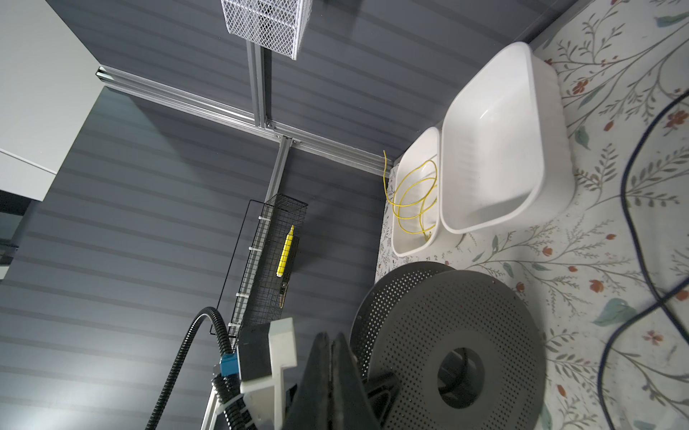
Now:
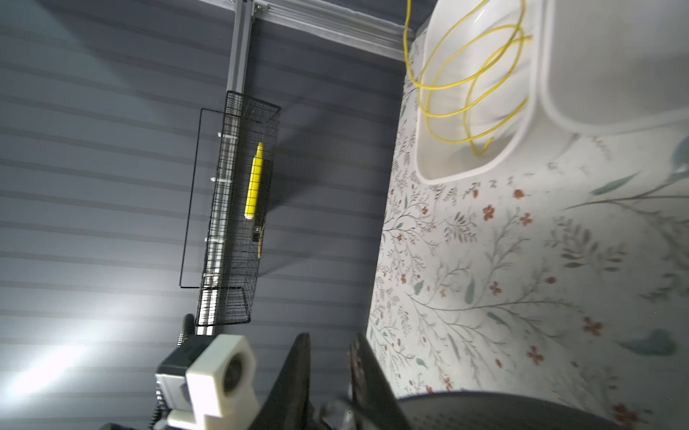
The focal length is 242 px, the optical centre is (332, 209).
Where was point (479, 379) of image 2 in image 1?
hidden
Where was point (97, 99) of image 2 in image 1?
[180, 189]
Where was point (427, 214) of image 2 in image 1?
hidden
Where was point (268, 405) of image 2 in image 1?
on the gripper
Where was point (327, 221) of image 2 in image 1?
[330, 287]
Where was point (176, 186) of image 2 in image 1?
[221, 252]
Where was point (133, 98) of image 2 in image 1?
[204, 190]
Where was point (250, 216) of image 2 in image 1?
[280, 274]
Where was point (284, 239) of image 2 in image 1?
[296, 299]
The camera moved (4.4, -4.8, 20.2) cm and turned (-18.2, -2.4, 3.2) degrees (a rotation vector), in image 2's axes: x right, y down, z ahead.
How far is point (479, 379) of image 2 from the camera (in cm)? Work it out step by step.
Match in image 1: hidden, so can't triangulate
Estimated depth ~ 26.4 cm
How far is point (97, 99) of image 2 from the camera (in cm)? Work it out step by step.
Match in image 1: (180, 189)
Lens distortion: small
Corrected for the turn = (180, 189) rotated by (18.2, 2.4, -3.2) degrees = (180, 117)
Shift in x = 180 - 97 = 83 px
Pixels from centre = 180 - 332 = -152 px
Depth = (focal length * move right - pixels from centre * move ahead) / shift = (242 * 4.4 - (-152) * 20.2) / 83 = (1064.8 - (-3070.4)) / 83 = 4135.2 / 83 = 49.8 cm
